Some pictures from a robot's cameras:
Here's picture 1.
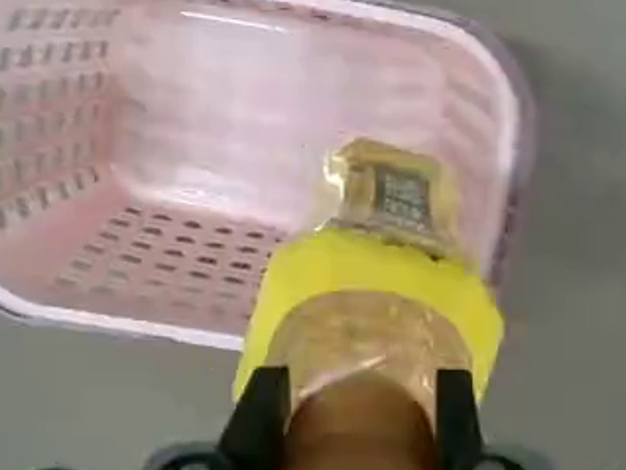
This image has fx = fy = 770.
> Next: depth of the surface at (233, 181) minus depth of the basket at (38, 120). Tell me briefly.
9.9cm, approximately.
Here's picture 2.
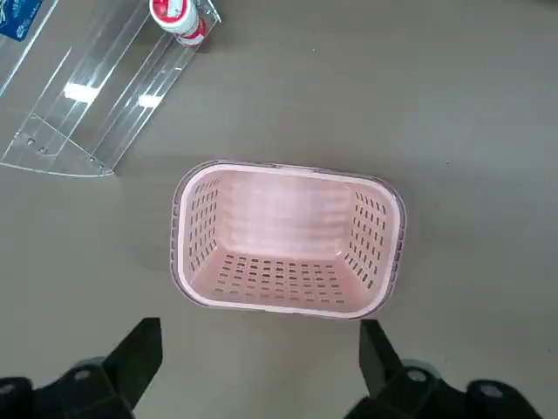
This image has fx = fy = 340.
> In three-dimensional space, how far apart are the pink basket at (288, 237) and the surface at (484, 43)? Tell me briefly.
46.1cm or so.
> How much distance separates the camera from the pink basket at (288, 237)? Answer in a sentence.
The depth is 61.3cm.
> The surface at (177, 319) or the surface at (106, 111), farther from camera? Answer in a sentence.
The surface at (177, 319) is deeper.
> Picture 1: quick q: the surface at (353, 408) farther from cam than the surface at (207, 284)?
Nope.
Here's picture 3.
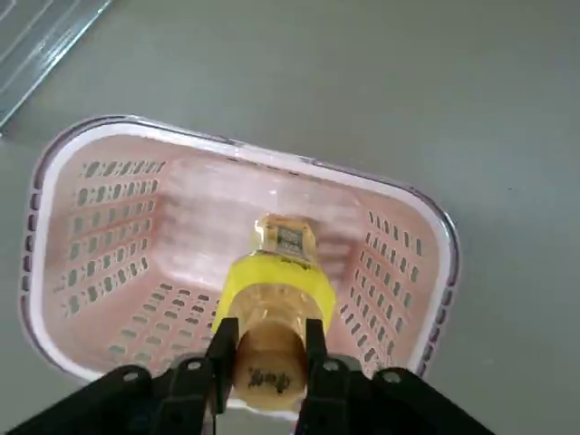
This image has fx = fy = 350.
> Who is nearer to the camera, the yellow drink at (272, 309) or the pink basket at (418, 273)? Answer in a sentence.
Pretty sure it's the yellow drink.
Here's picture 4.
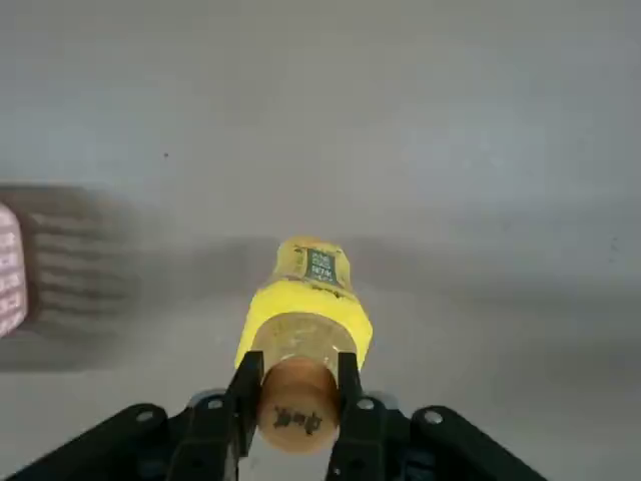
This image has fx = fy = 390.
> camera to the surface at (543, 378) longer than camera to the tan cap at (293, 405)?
Yep.
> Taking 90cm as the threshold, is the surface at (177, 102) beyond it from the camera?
Nope.
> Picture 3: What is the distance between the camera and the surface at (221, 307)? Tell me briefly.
17.6cm from the camera.
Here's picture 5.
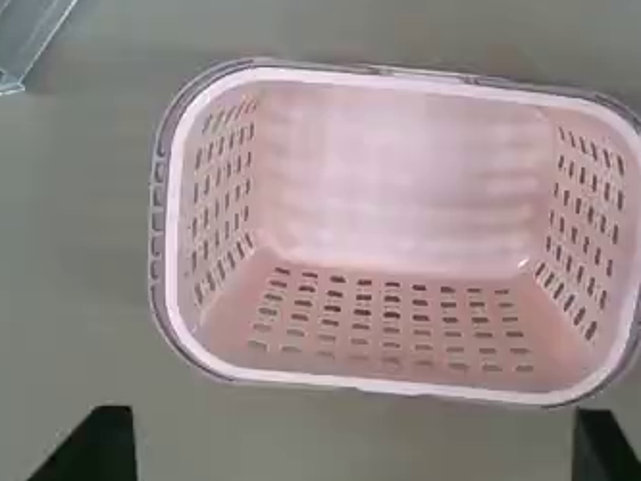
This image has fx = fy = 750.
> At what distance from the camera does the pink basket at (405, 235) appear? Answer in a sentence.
The pink basket at (405, 235) sits about 61.1cm away.
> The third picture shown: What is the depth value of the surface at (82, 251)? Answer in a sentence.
It's roughly 28.0cm from the lens.
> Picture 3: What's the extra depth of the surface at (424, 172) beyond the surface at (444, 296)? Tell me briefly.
15.8cm, approximately.
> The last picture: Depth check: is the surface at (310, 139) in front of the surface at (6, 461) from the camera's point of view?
Yep.
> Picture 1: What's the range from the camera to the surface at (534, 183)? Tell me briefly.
Roughly 55.9cm from the viewpoint.
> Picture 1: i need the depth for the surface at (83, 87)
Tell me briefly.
51.7cm, roughly.
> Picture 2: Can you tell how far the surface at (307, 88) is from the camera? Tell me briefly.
56.5cm.
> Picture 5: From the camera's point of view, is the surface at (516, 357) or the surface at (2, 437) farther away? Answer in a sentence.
The surface at (2, 437) lies farther out.
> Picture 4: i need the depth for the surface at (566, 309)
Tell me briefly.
Roughly 50.4cm from the viewpoint.
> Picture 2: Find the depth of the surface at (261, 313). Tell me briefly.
65.1cm or so.
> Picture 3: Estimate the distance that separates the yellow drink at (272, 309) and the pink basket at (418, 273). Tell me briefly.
Best guess: 15.5cm.
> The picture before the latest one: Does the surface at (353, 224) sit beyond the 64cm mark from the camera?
Nope.
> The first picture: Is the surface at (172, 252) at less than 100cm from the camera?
Yep.
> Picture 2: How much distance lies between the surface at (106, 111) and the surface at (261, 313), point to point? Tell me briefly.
About 45.3cm apart.
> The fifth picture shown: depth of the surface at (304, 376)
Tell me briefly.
47.5cm or so.
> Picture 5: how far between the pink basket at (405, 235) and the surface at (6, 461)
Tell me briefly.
41.0cm
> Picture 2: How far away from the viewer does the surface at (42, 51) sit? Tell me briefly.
Depth: 53.7cm.
